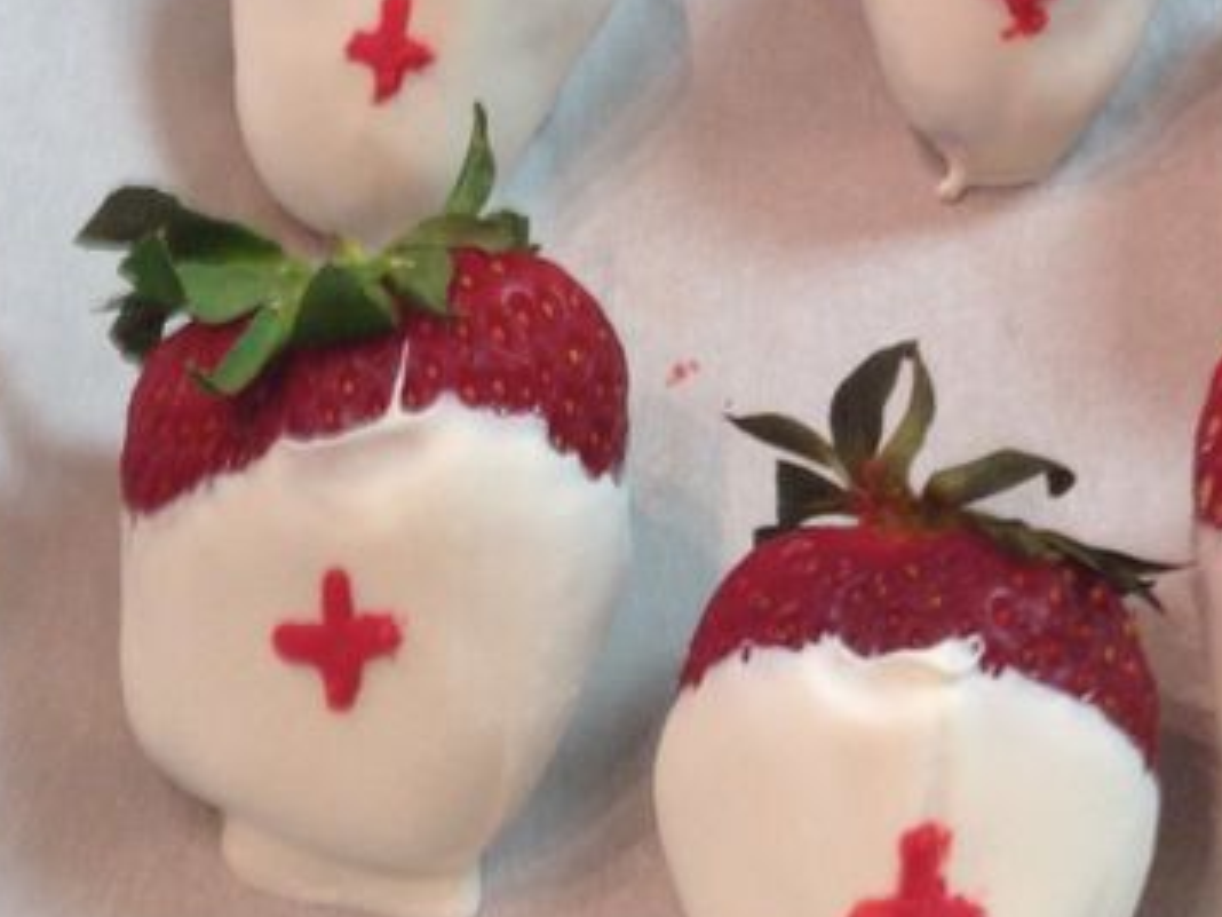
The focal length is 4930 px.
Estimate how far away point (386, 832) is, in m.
0.345
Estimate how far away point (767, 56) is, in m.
0.410
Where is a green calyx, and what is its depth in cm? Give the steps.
Location: (286, 279)
Endpoints: (111, 303), (530, 242)
Apparent size = √((530 - 111)² + (303 - 242)²) = 423 px
True size ≈ 3.0 cm
Distance from the camera = focal length × true size / apparent size = 4930 × 3.0 / 423 = 35.0 cm
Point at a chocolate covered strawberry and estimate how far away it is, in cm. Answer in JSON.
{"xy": [904, 812], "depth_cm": 33.0}
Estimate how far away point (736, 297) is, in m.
0.392
